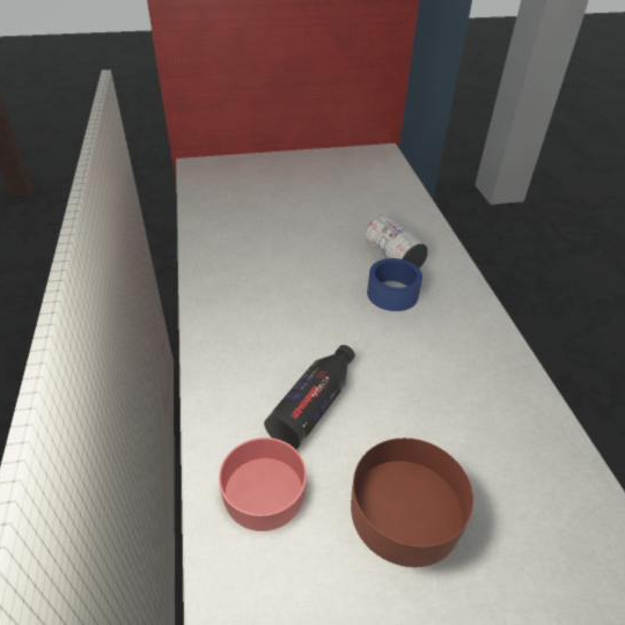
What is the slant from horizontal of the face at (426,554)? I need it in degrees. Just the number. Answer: 89
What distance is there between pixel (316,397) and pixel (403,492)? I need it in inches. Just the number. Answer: 7
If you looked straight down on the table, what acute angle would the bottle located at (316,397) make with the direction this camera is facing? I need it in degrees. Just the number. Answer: 30
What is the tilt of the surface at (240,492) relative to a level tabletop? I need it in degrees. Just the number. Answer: 0
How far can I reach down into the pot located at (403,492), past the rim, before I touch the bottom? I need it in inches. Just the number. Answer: 2
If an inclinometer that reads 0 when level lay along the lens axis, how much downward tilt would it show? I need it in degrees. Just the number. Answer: 43
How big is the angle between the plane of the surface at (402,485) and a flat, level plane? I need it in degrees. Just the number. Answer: 0
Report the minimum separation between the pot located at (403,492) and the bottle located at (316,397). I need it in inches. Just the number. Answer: 3
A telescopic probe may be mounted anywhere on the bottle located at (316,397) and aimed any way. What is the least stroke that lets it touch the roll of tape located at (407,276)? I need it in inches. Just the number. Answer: 6
